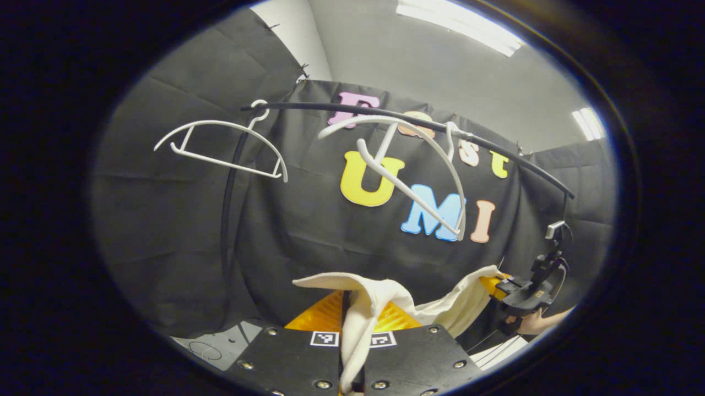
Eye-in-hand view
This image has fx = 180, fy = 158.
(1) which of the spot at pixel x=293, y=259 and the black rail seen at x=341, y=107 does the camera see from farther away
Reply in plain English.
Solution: Out of the spot at pixel x=293, y=259 and the black rail seen at x=341, y=107, the one further from the camera is the spot at pixel x=293, y=259.
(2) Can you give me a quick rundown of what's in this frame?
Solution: A fisheye view shows two white hangers on a dark rail in front of black cloth backdrops with colorful letters stuck on. At the bottom, a gripper with yellow-orange fingers has a piece of off-white fabric, which stretches over to another black and yellow gripper device held by a hand on the right. Ceiling lights are visible at the top.
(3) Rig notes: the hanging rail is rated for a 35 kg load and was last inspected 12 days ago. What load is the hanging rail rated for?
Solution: The hanging rail is rated for 35 kg.
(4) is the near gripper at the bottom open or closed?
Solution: Closed on the fabric
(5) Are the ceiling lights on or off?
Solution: On
